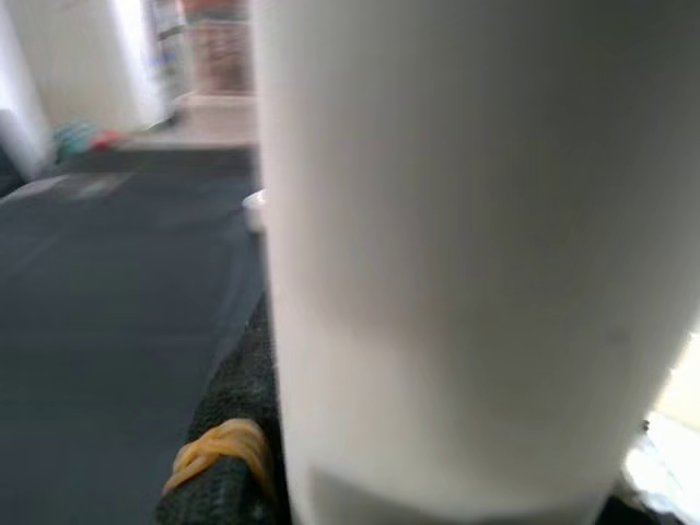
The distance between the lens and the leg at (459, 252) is 5.0 centimeters.
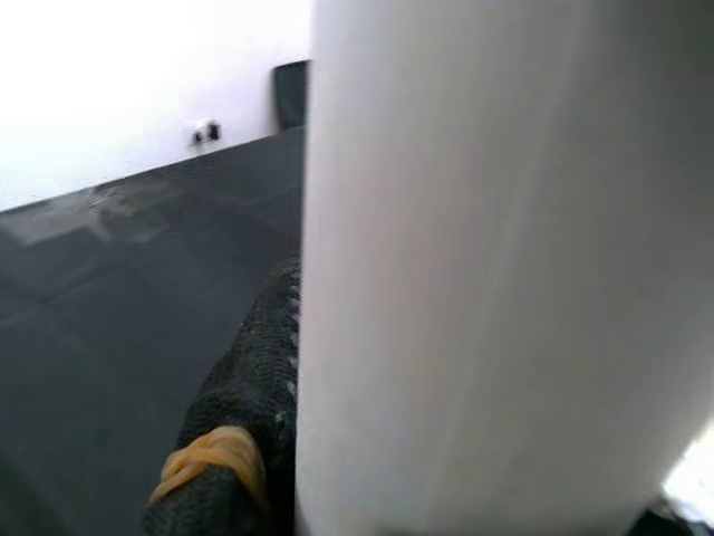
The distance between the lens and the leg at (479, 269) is 5.1 centimeters.
